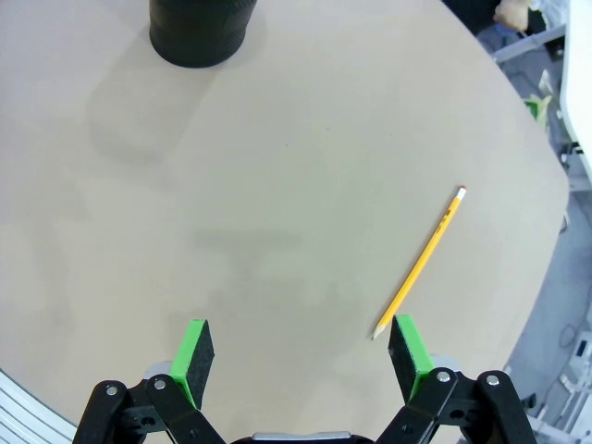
Point to the holder, then give the depth in mm.

(x=204, y=28), 191mm

What distance separates the orange-yellow pencil located at (x=422, y=265) from the camera? Give it in mm. Number only.

309

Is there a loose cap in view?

nope

What's the extra depth of the surface at (x=552, y=124) beyond the surface at (x=283, y=417)? Give it in mm. Number only.

1552

